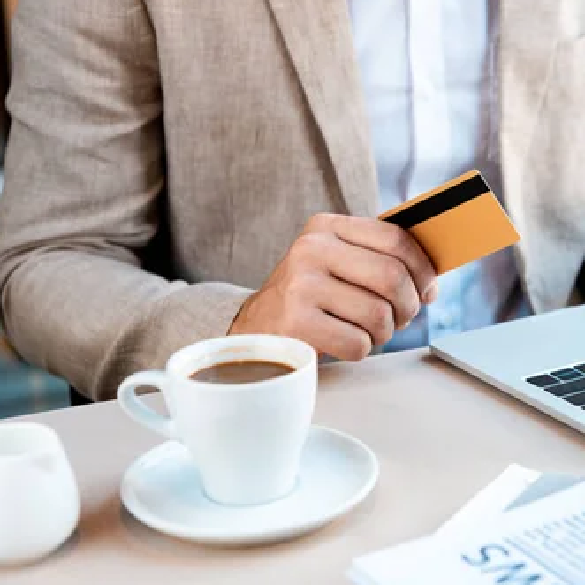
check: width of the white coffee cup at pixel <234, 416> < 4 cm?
No
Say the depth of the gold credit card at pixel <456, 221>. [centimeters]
114.1
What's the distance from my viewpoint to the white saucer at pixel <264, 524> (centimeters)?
99.1
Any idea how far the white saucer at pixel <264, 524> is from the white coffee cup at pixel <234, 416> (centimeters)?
6.0
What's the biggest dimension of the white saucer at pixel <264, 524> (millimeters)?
142
